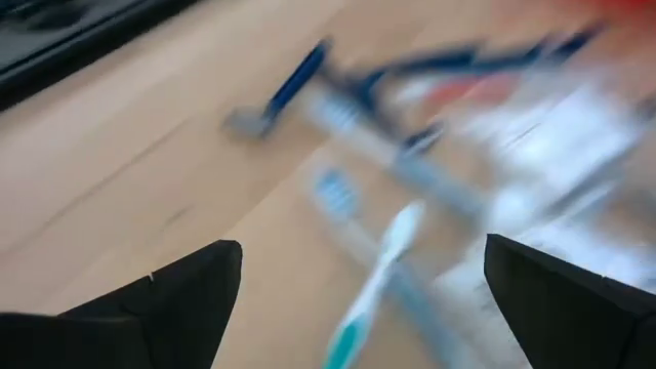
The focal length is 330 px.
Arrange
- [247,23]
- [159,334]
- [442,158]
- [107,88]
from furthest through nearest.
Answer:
[247,23] > [107,88] > [442,158] > [159,334]

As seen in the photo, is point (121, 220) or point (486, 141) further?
point (486, 141)

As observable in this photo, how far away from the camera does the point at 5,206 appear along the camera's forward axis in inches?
8.55

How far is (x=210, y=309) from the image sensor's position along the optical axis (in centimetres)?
8.3

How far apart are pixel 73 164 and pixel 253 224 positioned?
5.58 inches

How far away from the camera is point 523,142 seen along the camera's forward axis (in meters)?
0.24

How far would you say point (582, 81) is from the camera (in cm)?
26.7

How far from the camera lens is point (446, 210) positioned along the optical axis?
0.21m

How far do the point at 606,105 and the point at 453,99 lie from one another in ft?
0.39

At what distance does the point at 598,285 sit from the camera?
0.07 m

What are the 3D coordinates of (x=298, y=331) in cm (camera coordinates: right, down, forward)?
(-1.7, 7.8, 17.9)

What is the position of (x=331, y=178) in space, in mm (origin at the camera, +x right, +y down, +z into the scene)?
(1, -6, 225)

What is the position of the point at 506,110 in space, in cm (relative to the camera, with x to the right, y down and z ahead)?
(13.5, -6.0, 25.3)

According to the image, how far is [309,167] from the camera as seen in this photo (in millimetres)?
229

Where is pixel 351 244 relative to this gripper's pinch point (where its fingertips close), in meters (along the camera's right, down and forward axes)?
(0.002, 0.015, 0.093)

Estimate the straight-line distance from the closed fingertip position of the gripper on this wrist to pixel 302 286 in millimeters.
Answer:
93

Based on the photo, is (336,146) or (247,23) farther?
(247,23)

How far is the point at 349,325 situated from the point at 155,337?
134 millimetres

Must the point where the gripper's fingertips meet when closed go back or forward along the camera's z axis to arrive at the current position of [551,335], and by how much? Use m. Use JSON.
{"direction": "back", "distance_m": 0.032}

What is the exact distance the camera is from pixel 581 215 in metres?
0.21

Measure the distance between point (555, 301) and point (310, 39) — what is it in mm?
280

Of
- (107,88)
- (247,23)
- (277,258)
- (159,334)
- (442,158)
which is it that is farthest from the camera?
(247,23)

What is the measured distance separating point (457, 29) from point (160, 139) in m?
0.27

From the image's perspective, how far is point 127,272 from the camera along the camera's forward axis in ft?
0.64

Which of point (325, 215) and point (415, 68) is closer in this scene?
point (325, 215)

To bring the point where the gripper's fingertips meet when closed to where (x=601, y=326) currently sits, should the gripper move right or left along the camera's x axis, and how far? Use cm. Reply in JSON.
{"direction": "right", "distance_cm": 4.3}

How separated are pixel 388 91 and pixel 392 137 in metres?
0.05
